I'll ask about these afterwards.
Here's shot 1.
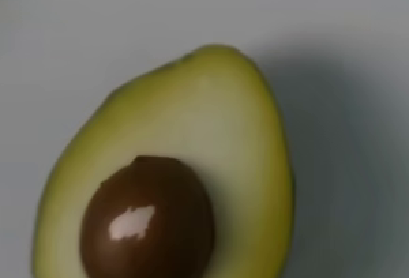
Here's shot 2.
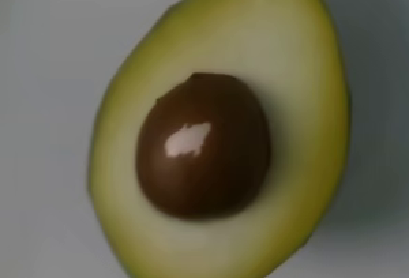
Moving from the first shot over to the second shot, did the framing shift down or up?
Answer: Down.
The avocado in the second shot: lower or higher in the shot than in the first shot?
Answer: Higher.
